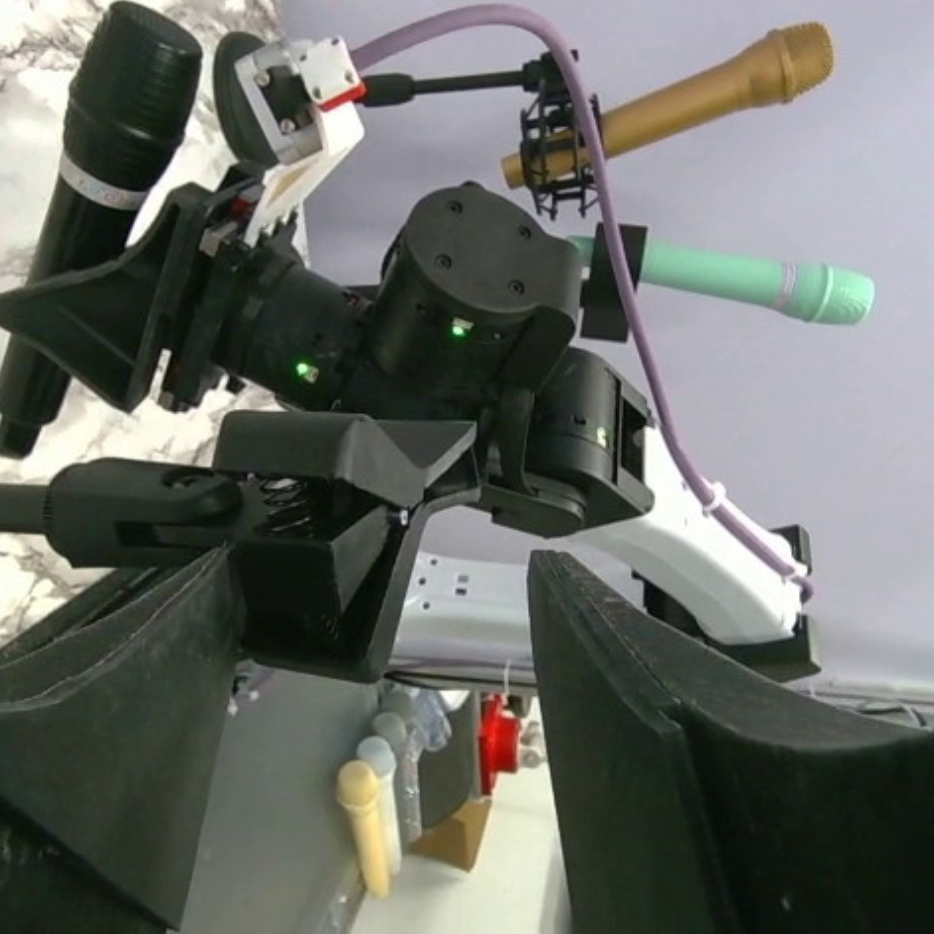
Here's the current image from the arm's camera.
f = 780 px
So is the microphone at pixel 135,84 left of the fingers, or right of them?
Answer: Left
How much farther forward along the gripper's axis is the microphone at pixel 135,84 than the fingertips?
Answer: 0.215 meters
